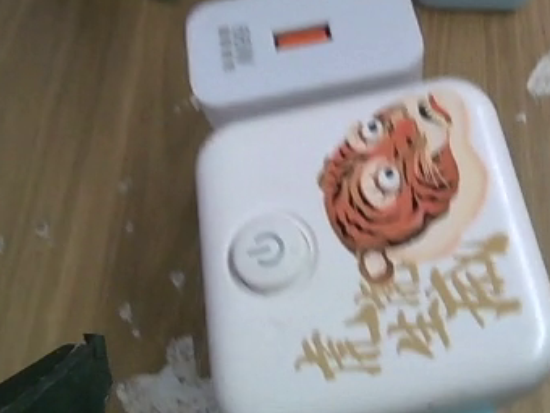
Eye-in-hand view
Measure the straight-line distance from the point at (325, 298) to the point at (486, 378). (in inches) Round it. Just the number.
1
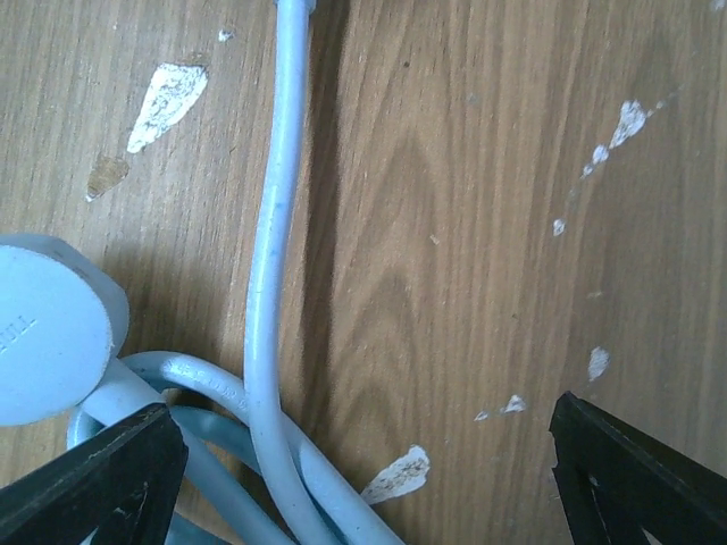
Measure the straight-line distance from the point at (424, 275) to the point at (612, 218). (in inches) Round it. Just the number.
2
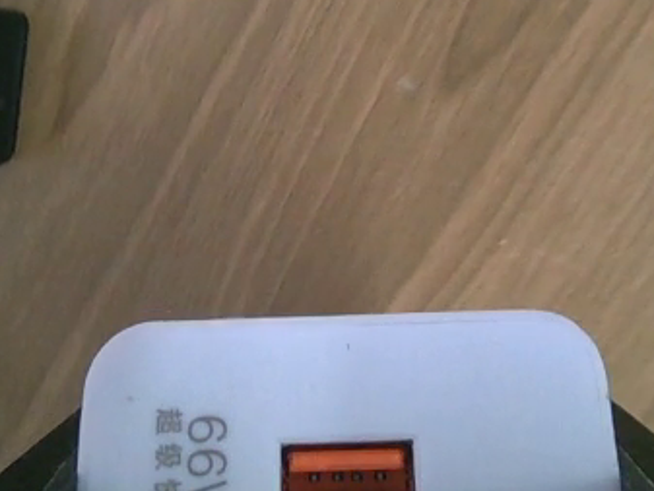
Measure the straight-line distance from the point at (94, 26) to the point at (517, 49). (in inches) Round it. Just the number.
4
